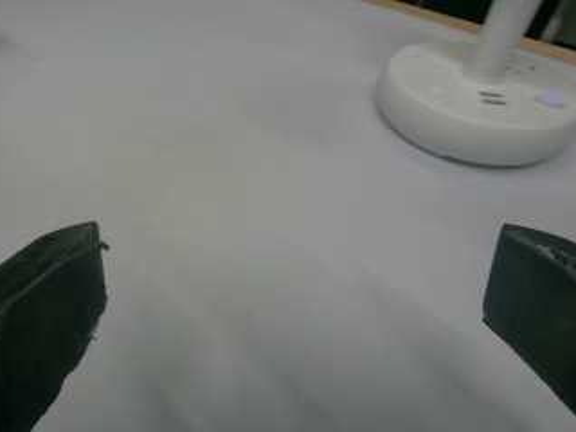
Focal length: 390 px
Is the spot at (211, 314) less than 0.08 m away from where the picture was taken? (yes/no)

No

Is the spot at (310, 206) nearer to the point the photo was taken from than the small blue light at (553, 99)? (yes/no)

Yes

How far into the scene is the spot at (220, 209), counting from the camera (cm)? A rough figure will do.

19 cm

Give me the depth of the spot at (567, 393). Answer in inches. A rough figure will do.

3 in

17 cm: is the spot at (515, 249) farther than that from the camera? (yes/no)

No

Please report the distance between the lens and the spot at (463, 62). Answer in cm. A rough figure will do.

27 cm

